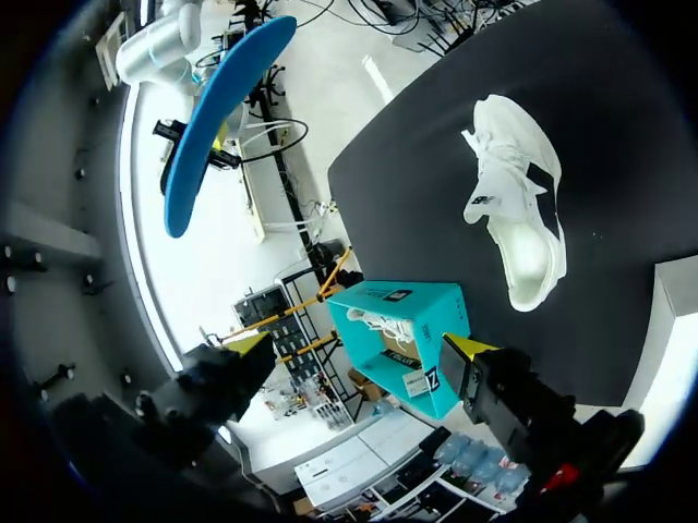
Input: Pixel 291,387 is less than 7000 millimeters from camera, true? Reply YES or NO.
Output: YES
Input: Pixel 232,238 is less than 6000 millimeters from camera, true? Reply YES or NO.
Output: YES
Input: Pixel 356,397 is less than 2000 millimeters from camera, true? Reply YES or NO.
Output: NO
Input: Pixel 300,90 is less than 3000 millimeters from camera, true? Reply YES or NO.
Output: YES
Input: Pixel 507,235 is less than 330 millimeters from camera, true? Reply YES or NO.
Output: YES
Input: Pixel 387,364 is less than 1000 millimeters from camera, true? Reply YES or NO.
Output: YES
